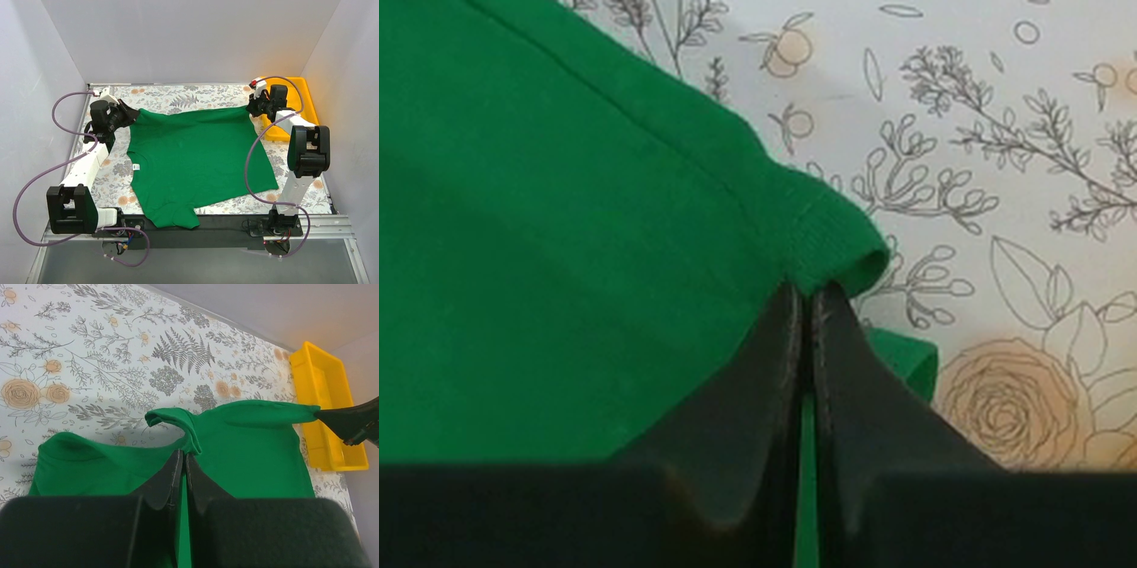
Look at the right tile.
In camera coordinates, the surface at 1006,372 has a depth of 23.4 cm.
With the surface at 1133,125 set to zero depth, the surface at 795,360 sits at -12.4 cm.
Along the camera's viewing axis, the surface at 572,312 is 22.5 cm out.
